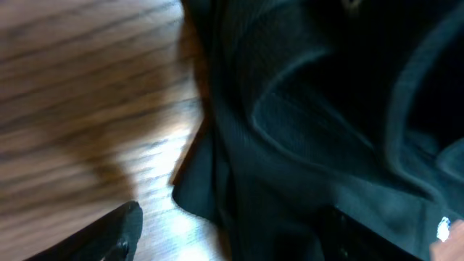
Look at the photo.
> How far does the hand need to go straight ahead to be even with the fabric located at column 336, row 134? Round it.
That'd be 1 cm.
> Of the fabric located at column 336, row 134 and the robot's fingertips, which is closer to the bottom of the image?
The robot's fingertips are closer to the bottom edge than the fabric located at column 336, row 134.
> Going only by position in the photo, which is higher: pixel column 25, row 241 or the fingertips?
In the photo, the fingertips appear higher than pixel column 25, row 241.
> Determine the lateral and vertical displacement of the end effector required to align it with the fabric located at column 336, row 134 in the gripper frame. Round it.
The gripper should go 4 cm right and 3 cm up.
